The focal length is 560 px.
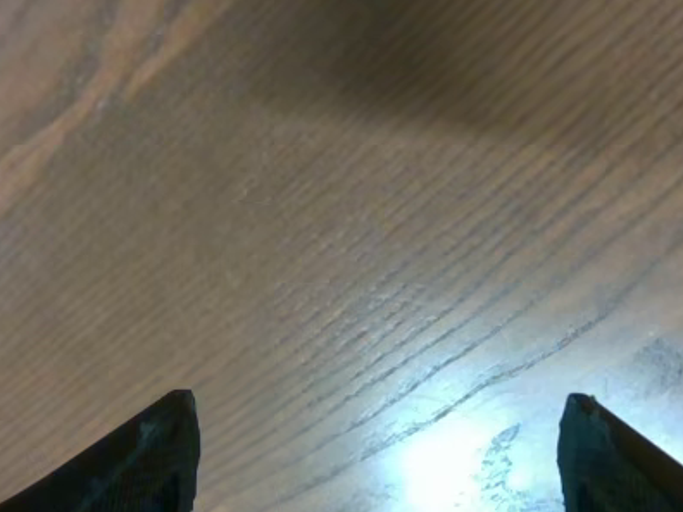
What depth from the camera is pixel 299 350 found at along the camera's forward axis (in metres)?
0.211

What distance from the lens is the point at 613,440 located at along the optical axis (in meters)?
0.074

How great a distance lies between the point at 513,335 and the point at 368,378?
0.179ft

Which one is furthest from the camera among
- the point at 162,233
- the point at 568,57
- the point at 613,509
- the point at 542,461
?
the point at 162,233

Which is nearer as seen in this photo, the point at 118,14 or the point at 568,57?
the point at 568,57

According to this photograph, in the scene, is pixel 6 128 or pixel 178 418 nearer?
pixel 178 418

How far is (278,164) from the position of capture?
0.660ft

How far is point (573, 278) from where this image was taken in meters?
0.182

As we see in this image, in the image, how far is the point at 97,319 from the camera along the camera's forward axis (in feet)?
0.758

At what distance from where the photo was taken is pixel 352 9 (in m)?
0.185

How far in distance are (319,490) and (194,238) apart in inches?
4.23

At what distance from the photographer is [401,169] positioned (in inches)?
7.49

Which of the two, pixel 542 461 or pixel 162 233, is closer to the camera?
pixel 542 461

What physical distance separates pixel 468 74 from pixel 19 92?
17.2cm

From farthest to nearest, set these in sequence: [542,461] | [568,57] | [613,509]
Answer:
[542,461], [568,57], [613,509]

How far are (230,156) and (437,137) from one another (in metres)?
0.075

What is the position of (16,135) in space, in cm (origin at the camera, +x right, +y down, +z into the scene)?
(-12.7, -4.8, 22.6)

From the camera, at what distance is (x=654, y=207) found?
0.172 meters

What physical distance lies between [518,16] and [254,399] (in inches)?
6.53

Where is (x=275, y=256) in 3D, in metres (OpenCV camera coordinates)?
(-0.024, 0.000, 0.207)

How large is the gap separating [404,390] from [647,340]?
8.4cm

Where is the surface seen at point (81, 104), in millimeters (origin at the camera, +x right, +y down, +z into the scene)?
(-98, -58, 217)

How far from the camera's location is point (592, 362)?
0.185 metres
